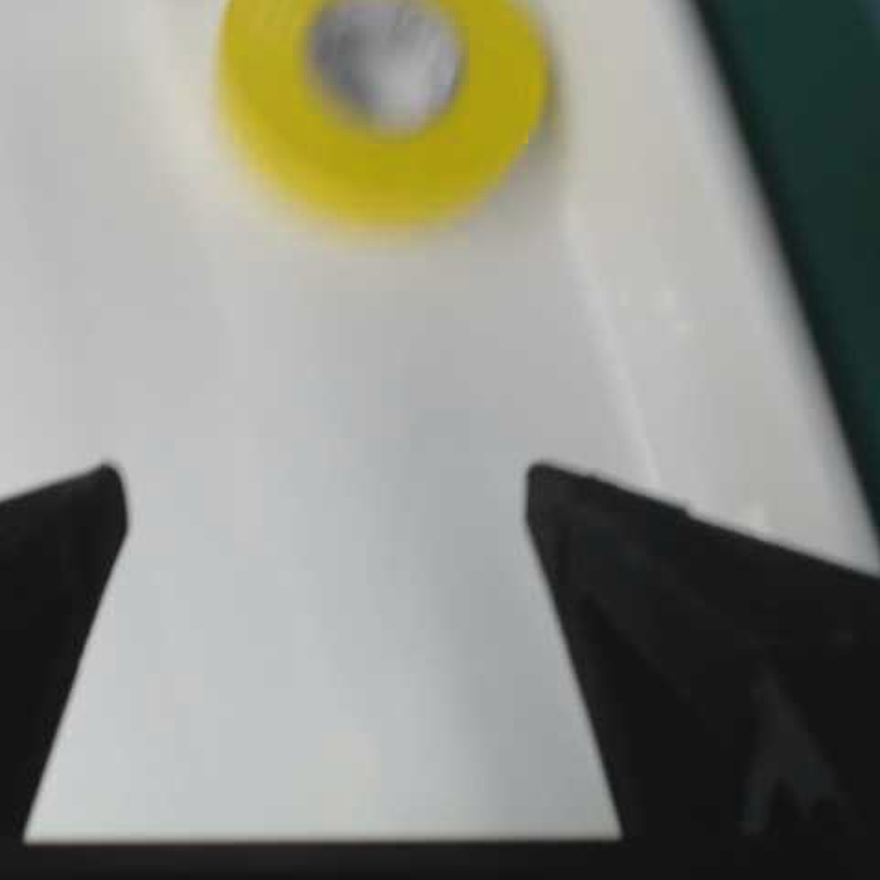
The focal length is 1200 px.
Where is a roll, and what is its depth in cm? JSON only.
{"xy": [387, 98], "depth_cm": 27.8}
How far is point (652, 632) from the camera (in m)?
0.111
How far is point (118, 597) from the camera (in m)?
0.251
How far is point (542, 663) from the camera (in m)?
0.262
